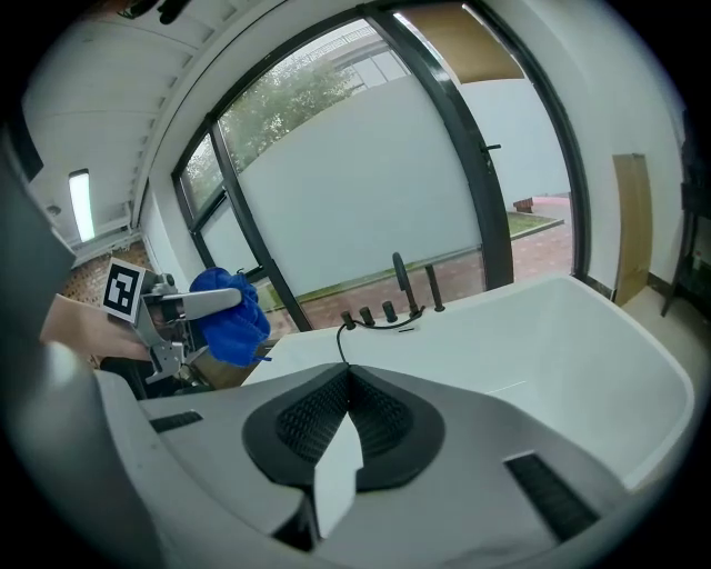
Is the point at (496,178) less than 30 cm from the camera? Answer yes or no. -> no
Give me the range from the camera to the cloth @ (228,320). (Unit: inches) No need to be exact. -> 7 in
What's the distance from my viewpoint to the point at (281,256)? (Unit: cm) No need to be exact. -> 128 cm
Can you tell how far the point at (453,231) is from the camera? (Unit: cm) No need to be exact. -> 94 cm
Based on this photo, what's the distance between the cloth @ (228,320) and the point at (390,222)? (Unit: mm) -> 999 mm
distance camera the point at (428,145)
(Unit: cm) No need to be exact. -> 77 cm
